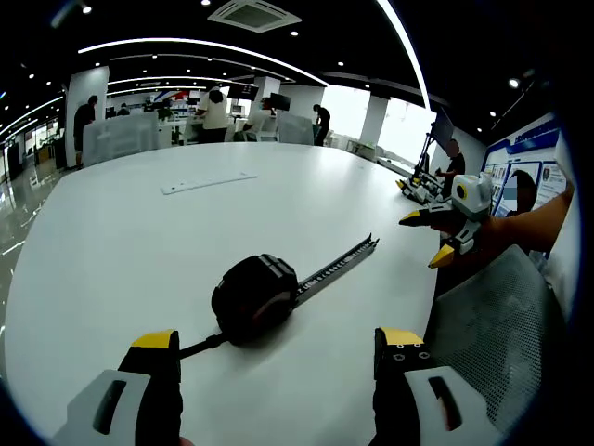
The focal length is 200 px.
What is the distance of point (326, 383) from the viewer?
157mm

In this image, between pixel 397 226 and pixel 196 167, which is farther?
pixel 196 167

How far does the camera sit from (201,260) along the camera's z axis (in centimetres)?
26.5

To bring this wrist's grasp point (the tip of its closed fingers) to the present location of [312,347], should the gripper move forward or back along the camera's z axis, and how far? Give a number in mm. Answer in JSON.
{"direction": "forward", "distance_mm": 75}

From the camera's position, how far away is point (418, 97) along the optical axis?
3603 mm

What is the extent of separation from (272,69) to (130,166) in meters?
6.241

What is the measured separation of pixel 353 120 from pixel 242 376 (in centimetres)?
623.9

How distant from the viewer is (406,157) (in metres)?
4.300

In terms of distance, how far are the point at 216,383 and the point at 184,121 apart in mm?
3771

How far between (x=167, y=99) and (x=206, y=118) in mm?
3971

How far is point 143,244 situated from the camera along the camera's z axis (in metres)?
0.257

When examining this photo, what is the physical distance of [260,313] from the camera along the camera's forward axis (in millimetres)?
162

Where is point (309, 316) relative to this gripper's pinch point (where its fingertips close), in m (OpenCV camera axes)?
(0.023, 0.041, 0.110)

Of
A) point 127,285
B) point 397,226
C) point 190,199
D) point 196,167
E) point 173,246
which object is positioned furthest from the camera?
point 196,167

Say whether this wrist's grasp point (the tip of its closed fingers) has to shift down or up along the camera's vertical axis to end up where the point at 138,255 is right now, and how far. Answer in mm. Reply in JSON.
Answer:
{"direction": "up", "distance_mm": 27}

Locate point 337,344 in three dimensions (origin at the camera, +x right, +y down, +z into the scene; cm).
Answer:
(5.7, 12.6, 19.8)

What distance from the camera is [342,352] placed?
190 mm

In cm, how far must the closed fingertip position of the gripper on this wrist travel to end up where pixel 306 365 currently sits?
9.6

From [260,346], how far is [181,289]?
0.119m

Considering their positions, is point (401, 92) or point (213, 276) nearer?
point (213, 276)

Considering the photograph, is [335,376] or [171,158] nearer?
[335,376]

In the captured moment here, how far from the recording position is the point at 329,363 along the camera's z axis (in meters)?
0.177

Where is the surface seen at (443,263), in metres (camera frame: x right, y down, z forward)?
(0.234, 0.043, 0.228)

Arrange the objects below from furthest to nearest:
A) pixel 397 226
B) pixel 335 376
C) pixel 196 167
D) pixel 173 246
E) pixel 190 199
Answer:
1. pixel 196 167
2. pixel 397 226
3. pixel 190 199
4. pixel 173 246
5. pixel 335 376

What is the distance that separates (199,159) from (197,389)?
0.729 metres

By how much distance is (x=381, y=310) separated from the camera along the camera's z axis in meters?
0.250

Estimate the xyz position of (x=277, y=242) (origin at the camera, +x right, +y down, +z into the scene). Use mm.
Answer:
(-17, 12, 338)
